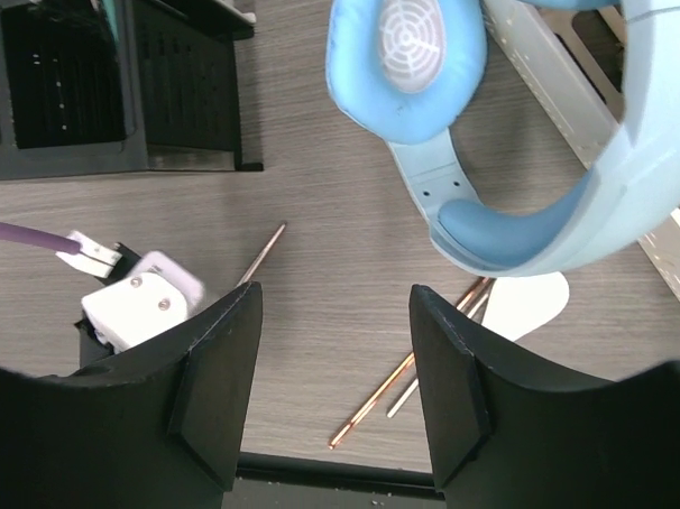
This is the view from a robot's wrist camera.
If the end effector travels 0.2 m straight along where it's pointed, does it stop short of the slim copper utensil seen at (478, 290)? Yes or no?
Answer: no
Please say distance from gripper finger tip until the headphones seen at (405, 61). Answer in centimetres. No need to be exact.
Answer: ~17 cm
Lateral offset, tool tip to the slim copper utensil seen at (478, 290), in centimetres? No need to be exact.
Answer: right 10 cm
